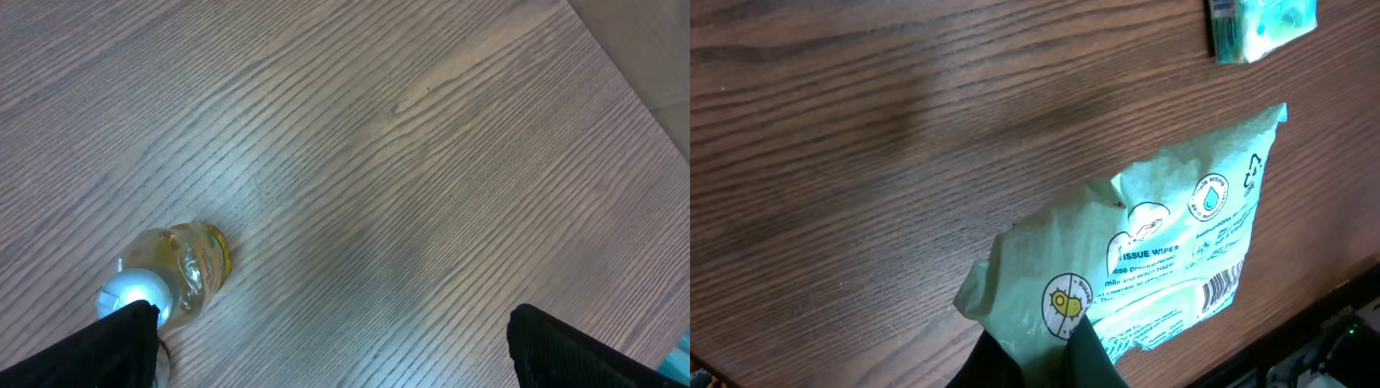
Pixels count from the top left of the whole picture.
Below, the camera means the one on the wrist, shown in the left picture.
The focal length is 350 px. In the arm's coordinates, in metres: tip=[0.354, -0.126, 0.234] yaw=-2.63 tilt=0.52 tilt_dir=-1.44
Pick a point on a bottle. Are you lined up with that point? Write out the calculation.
Bottle: pixel (167, 277)
Where the gripper would land: (290, 242)
Gap right in the picture ~ -0.067 m
Gap up in the picture ~ -0.003 m
Picture right, in the arm's axes = (cos(yaw), sin(yaw)) = (cos(-2.63), sin(-2.63)) = (-0.872, -0.490)
Picture up, in the arm's axes = (-sin(yaw), cos(yaw)) = (0.490, -0.872)
Move = gap right * picture right + gap up * picture up = -0.067 * (-0.872, -0.490) + (-0.003) * (0.490, -0.872) = (0.057, 0.035) m
Goal = tip + move = (0.354, -0.126) + (0.057, 0.035) = (0.411, -0.091) m
Distance to move = sqrt(0.057**2 + 0.035**2) = 0.067 m
Lined up (within 0.02 m)? 0.067 >= 0.02, so no
